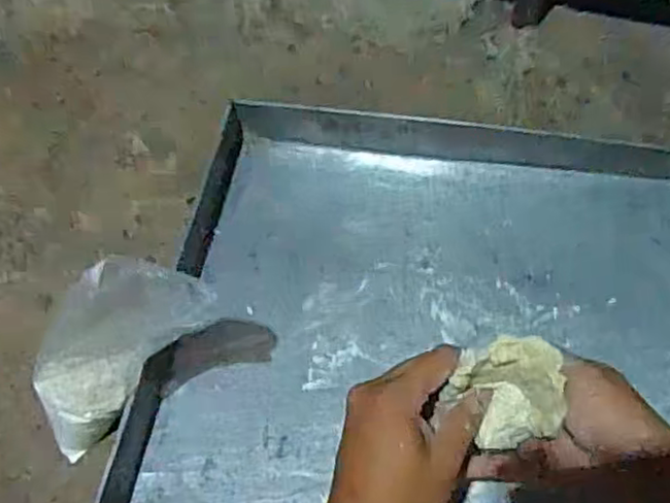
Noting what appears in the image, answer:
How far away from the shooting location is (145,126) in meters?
0.755

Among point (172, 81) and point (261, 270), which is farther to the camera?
point (172, 81)

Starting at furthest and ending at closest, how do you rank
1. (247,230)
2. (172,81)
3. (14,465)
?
(172,81) → (247,230) → (14,465)

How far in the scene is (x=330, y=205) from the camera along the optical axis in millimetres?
677

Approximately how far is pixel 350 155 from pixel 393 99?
91mm

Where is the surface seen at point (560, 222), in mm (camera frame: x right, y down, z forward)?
(214, -28, 646)

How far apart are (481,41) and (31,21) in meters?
0.505

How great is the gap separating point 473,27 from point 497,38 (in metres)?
0.032

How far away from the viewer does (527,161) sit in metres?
0.681

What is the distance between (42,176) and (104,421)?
1.012ft

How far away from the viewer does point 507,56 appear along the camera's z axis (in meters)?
0.763

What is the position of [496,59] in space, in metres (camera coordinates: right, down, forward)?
(0.177, -0.208, 0.763)

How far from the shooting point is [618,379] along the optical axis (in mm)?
400

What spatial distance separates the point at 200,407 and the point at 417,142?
0.328 metres

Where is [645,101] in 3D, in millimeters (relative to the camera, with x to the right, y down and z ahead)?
(321, -155, 708)

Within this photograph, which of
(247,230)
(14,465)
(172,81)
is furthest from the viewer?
(172,81)

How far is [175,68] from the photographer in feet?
2.571

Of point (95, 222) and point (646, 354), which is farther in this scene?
point (95, 222)

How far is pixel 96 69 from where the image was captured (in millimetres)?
794

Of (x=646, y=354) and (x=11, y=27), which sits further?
(x=11, y=27)

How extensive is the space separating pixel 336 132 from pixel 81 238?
0.880ft

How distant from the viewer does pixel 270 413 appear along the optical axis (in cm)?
58.1

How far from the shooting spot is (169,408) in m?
0.580
